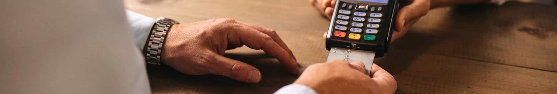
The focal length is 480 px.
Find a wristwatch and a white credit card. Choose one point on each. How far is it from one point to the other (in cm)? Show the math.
Wristwatch: at (157, 39), depth ≈ 62.3 cm
White credit card: at (352, 56), depth ≈ 56.6 cm
Gap across the image ≈ 24.5 cm
Depth gap = 62.3 - 56.6 = 5.7 cm
Straight-line distance = sqrt(gap across the image^2 + depth gap^2) = sqrt(24.5^2 + 5.7^2) = 25.2 cm
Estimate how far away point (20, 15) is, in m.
0.323
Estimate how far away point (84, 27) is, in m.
0.338
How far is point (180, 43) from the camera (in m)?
0.604
